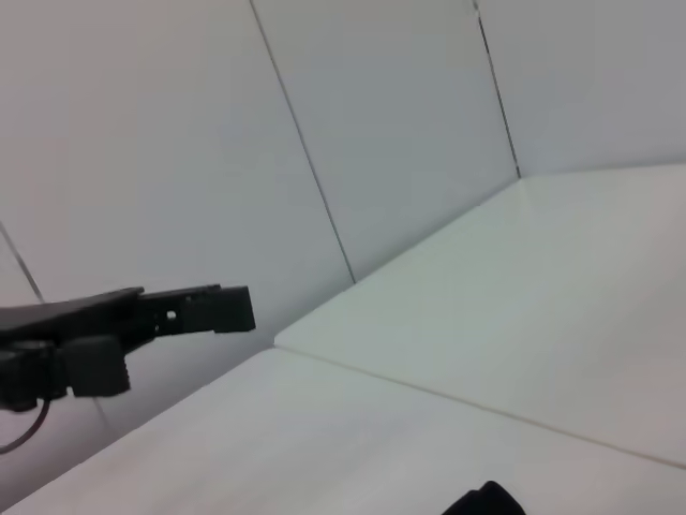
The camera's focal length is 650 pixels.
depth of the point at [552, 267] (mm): 777
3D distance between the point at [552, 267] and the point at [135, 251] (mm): 508
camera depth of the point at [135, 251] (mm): 808
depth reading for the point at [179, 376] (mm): 857
